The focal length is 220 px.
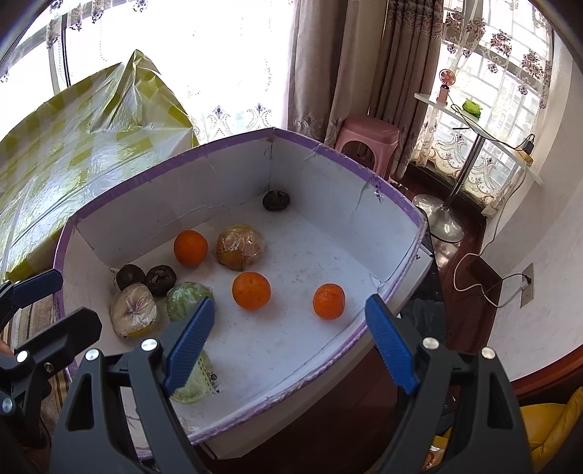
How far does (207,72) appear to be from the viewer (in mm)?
670

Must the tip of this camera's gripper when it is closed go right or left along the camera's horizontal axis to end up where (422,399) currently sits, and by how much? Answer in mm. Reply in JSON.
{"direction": "right", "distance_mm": 36}

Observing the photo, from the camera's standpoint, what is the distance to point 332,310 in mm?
216

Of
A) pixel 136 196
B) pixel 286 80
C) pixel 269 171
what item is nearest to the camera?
pixel 136 196

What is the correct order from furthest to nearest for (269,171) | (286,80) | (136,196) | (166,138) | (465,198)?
(465,198) → (286,80) → (269,171) → (166,138) → (136,196)

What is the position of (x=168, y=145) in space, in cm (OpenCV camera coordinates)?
(-16.3, -12.6, 24.7)

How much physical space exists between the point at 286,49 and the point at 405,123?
0.808 metres

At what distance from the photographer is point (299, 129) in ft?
3.352

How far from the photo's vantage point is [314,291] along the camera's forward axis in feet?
0.842

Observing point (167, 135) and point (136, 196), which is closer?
point (136, 196)

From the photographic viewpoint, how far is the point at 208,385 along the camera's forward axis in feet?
0.495

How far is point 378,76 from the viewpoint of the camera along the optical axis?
1.017 meters

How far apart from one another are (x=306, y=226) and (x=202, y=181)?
0.521 feet

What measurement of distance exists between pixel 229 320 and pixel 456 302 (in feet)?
3.657

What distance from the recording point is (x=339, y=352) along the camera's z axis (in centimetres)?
10.7

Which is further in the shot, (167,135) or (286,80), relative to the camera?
(286,80)

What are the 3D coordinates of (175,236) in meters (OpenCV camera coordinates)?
(-0.164, -0.006, 0.290)

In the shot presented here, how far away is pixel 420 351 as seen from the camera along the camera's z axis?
0.064m

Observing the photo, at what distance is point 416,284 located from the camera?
26.8cm

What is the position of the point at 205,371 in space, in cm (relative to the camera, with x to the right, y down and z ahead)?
(-7.2, 11.1, 15.7)

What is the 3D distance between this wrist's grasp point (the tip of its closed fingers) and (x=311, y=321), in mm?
117

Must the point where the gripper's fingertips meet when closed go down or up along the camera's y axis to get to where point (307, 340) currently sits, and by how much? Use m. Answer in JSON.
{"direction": "down", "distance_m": 0.068}

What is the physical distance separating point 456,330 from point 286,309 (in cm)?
99.6

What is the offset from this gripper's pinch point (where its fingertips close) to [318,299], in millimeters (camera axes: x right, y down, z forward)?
(27, 23, 93)

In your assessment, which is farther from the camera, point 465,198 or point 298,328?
point 465,198

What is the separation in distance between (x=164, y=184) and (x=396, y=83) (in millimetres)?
1371

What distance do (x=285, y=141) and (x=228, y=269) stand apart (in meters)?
0.187
